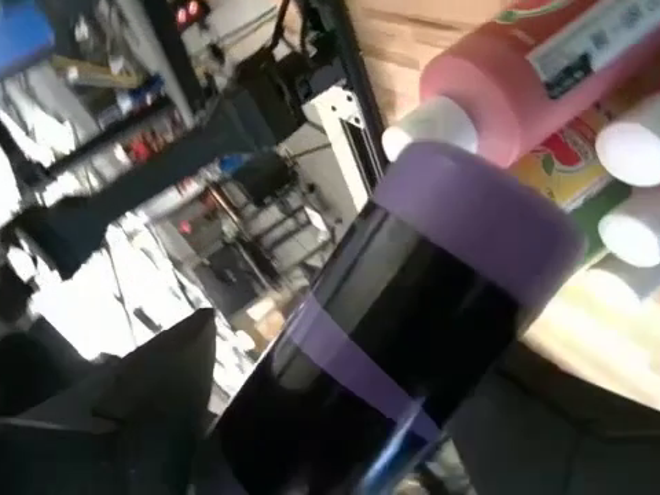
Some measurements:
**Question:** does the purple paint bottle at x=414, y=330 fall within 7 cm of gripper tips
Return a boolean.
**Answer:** True

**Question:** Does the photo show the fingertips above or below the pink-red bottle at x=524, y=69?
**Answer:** Below.

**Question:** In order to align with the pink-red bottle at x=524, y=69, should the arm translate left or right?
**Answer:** Right.

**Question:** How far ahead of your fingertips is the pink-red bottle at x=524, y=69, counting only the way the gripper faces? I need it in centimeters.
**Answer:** About 6.1 cm.

